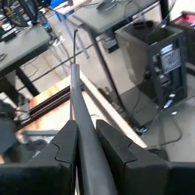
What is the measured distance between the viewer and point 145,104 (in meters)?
1.50

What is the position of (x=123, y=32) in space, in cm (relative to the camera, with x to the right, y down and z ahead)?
(18.3, -47.6, 133.2)

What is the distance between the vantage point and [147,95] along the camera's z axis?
151.2cm

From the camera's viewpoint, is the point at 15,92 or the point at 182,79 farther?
the point at 182,79

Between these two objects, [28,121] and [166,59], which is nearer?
[28,121]

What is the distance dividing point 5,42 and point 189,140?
1515mm

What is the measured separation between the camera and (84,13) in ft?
3.20

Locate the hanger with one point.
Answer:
(79, 137)

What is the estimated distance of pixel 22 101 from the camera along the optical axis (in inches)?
34.47

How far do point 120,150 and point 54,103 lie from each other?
0.76 meters

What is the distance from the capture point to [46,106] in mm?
805

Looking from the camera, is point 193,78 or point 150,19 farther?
point 193,78

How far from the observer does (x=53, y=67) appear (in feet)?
8.93

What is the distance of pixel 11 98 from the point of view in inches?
39.14

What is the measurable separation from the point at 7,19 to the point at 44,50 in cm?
52.1

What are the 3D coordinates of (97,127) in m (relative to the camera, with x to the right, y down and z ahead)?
(0.000, 0.016, 0.095)

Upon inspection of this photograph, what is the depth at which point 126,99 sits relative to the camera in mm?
1621

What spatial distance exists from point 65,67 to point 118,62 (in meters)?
0.83
